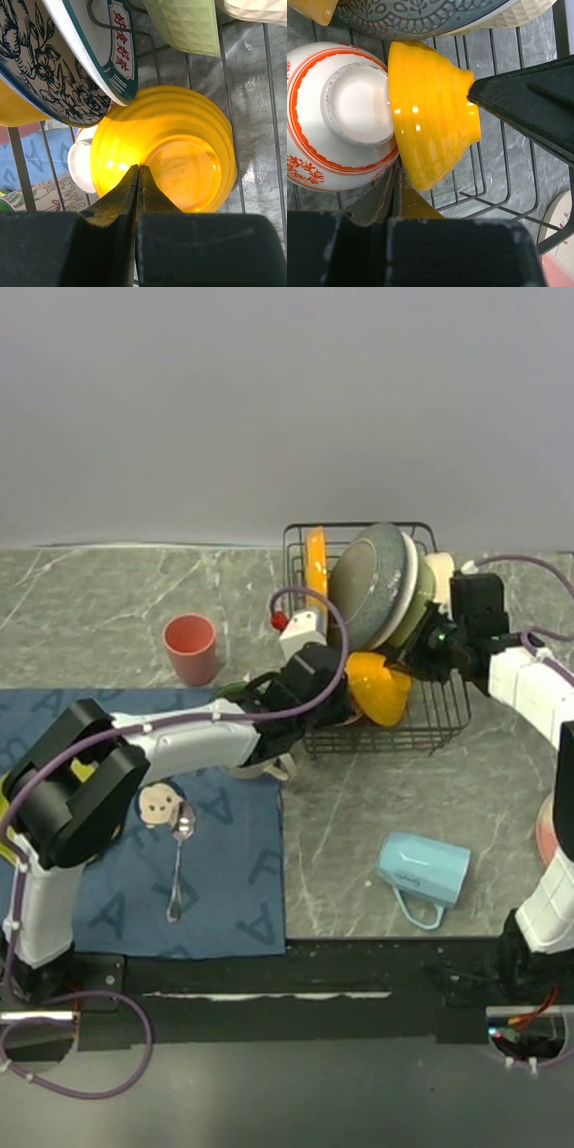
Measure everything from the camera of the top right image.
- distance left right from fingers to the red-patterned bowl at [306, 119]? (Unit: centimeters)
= 4.8 to the left
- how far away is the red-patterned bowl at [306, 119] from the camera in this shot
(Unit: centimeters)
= 12.5
